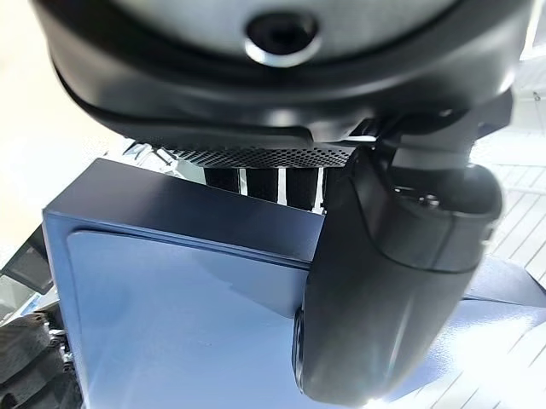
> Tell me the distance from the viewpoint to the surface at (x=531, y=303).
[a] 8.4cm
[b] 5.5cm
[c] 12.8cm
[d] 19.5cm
c
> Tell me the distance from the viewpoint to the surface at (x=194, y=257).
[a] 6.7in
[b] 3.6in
b
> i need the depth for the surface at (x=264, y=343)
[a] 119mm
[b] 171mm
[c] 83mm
a
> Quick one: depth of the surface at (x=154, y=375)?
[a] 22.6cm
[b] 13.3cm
b
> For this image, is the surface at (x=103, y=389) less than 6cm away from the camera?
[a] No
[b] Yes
a
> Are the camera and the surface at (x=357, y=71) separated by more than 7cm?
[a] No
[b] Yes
a
